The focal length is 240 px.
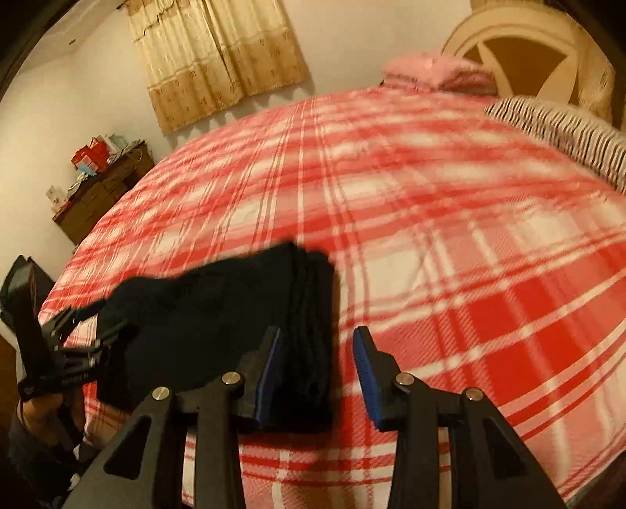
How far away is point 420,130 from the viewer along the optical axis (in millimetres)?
415

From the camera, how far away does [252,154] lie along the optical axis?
53.3cm

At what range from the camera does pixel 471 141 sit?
33.7 cm

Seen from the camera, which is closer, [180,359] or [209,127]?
[180,359]

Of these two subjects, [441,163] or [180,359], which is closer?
[180,359]

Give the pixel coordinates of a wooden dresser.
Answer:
[101,195]

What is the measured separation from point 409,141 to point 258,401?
0.467 m

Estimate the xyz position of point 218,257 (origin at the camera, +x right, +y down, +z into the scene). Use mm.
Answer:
(-122, -15, 285)

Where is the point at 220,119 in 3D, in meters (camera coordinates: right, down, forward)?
(-0.974, -1.550, 1.997)

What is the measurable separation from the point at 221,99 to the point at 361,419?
2589 mm

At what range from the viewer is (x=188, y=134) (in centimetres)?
206.6

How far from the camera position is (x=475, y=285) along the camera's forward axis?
15.8 centimetres

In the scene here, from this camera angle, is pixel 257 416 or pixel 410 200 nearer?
pixel 257 416

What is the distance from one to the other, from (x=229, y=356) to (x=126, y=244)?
46.1 centimetres

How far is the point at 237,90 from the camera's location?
1.700 meters

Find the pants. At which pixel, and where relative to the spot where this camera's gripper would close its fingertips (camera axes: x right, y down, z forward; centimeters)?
(219, 305), offset (-8.1, -0.7, 5.8)

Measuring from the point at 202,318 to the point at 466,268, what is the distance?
22.5 cm

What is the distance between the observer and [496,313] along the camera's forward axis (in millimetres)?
137

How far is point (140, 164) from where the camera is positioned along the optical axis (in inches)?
74.01
